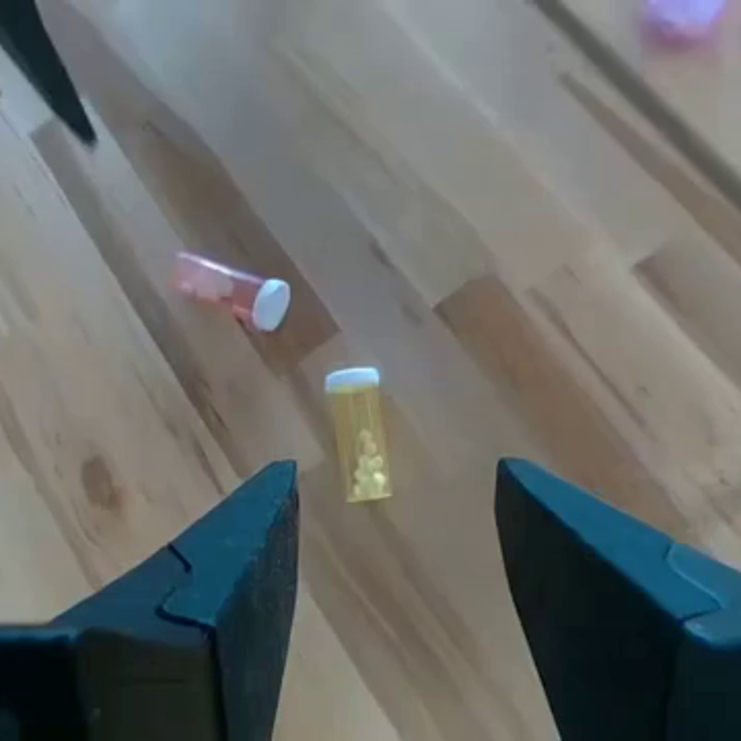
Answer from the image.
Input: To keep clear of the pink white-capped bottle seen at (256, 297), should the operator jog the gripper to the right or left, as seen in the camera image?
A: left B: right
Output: B
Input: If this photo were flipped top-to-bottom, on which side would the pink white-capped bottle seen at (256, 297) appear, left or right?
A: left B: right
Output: A
